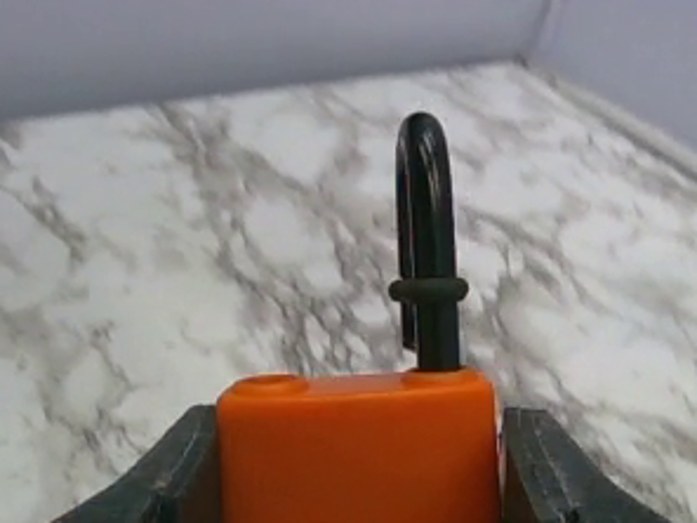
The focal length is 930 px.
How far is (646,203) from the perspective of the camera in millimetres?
700

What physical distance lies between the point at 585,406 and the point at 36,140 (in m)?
0.418

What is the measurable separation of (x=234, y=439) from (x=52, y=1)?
2.058 feet

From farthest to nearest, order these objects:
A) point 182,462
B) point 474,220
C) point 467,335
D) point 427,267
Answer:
1. point 474,220
2. point 467,335
3. point 427,267
4. point 182,462

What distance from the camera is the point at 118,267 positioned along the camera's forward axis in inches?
21.76

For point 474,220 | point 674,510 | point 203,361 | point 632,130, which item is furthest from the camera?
point 632,130

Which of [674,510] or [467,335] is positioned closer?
[674,510]

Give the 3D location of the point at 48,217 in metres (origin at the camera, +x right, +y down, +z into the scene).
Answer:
(-0.184, -0.026, 0.586)

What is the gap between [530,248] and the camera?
2.052 feet

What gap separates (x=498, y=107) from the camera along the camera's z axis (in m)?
0.818

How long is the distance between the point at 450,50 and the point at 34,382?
0.568 m

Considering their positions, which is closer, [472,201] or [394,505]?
[394,505]

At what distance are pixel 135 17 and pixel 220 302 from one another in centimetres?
29.7

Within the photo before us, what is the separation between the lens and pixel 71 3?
0.699m

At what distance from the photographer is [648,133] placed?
0.808m

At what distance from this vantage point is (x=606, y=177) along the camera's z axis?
2.394 feet

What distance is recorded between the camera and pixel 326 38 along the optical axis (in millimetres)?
821

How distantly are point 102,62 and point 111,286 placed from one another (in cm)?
26.3

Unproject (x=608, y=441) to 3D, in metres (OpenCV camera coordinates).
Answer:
(0.137, 0.095, 0.476)

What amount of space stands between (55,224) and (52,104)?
0.182 meters

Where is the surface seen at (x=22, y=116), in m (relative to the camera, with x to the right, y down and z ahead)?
(-0.245, -0.108, 0.723)

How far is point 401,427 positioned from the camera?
5.25 inches
